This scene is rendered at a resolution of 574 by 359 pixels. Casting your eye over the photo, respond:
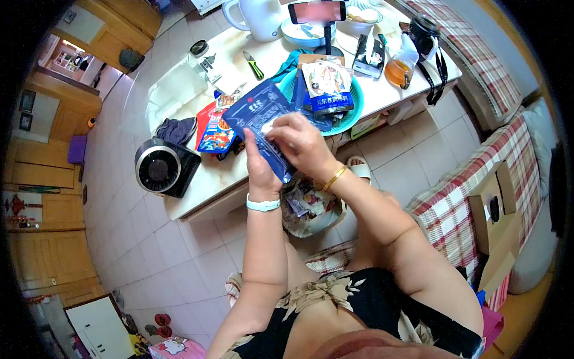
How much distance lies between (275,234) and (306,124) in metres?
0.22

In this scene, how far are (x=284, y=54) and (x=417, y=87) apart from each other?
1.606ft

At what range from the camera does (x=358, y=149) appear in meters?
0.87

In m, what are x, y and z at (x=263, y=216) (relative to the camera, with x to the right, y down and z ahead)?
(-0.043, 0.051, 0.351)

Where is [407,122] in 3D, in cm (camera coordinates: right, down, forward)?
(69.6, -38.2, 81.9)

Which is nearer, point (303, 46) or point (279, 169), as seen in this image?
point (279, 169)

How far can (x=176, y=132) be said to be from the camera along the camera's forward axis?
0.55m

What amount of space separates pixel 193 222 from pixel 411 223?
1.12m

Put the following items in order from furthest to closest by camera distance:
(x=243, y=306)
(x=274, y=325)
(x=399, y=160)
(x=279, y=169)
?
(x=399, y=160) > (x=279, y=169) > (x=243, y=306) > (x=274, y=325)

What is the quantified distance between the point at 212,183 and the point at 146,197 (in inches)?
41.23

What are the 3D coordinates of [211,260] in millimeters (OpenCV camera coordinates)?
(-454, 435, 1005)

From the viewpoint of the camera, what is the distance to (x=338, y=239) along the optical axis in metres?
0.88

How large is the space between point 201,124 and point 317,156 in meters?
0.42

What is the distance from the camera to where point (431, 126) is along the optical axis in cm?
80.3

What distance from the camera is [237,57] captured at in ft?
1.86

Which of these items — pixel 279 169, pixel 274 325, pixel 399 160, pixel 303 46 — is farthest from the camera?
pixel 399 160

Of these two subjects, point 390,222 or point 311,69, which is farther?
point 311,69

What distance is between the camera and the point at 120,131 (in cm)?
122.7

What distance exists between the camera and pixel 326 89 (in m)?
0.41

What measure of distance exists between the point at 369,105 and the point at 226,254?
103.4cm

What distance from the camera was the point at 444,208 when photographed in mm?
462

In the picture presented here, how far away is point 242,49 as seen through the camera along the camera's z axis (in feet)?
1.86
